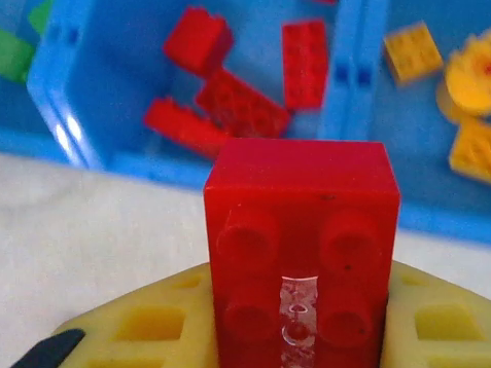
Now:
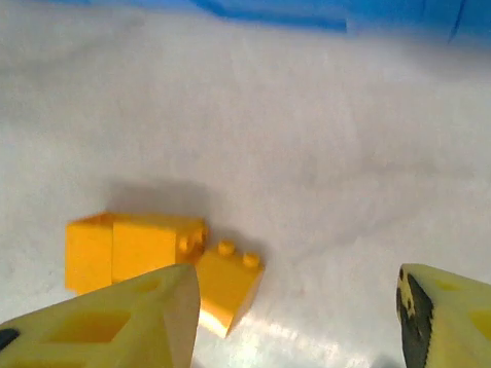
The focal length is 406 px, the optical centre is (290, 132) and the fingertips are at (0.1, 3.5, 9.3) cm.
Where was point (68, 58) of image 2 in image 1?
[37, 204]
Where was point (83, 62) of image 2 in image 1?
[50, 206]
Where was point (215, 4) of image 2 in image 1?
[168, 181]
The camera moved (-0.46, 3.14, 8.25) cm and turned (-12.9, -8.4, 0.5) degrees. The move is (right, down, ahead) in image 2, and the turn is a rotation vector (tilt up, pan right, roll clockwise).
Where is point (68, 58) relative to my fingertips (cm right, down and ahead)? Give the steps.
Same point in image 1: (37, 204)
Lens distortion: small
Without the rotation = (37, 204) rotated by (12.9, 8.4, -0.5) degrees = (116, 112)
Parallax in y = 112 - 58 = 54 px
Pixels from centre = 112 - 132 = -20 px
Depth = (focal length · move down - pixels from centre · move ahead) / parallax = (406 · 3.14 - (-20) · 8.25) / 54 = (1274.84 - (-165)) / 54 = 1439.84 / 54 = 26.7 cm
Right of the camera ≈ -14.8 cm
Down from the camera ≈ -5.0 cm
From the fingertips = (right, down, depth) - fingertips = (-14.8, -5.0, 26.7) - (0.1, 3.5, 9.3) = (-14.9, -8.5, 17.4) cm
Between the fingers? no
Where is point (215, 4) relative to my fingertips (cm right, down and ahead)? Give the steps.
Same point in image 1: (168, 181)
Lens distortion: small
Without the rotation = (168, 181) rotated by (12.9, 8.4, -0.5) degrees = (231, 90)
Parallax in y = 90 - 4 = 86 px
Pixels from centre = 90 - 132 = -42 px
Depth = (focal length · move down - pixels from centre · move ahead) / parallax = (406 · 3.14 - (-42) · 8.25) / 86 = (1274.84 - (-346.5)) / 86 = 1621.34 / 86 = 18.9 cm
Right of the camera = (x - centre x) · depth / focal length = (215 - 290) · 18.9 / 406 = -3.5 cm
Down from the camera = (y - centre y) · depth / focal length = (4 - 132) · 18.9 / 406 = -6.0 cm
From the fingertips = (right, down, depth) - fingertips = (-3.5, -6.0, 18.9) - (0.1, 3.5, 9.3) = (-3.6, -9.5, 9.6) cm
Between the fingers? no
